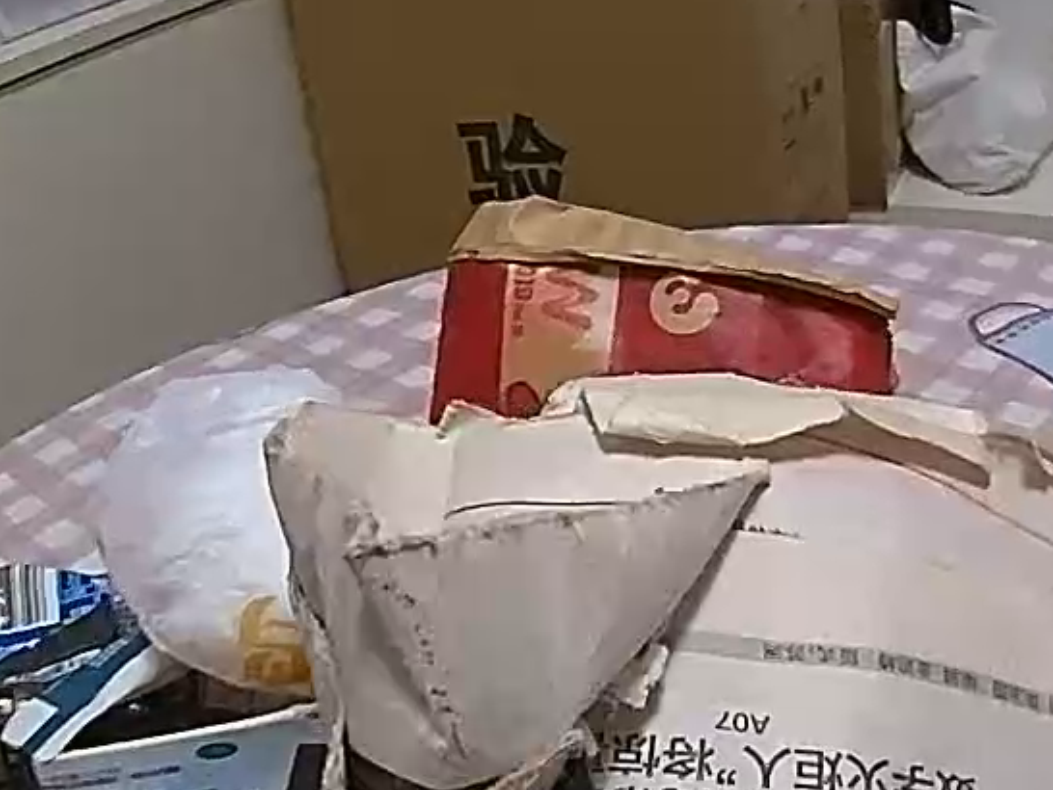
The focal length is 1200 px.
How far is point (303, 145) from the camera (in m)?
1.15
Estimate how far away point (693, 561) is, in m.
0.14
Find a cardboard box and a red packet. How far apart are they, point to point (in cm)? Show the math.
Cardboard box: pixel (610, 29), depth ~ 93.1 cm
Red packet: pixel (556, 289), depth ~ 27.5 cm
Offset across the image ~ 34.8 cm
Depth offset = 93.1 - 27.5 = 65.6 cm
Straight-line distance = sqrt(offset across the image**2 + depth offset**2) = sqrt(34.8**2 + 65.6**2) = 74.3 cm
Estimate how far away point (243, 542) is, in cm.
20.5
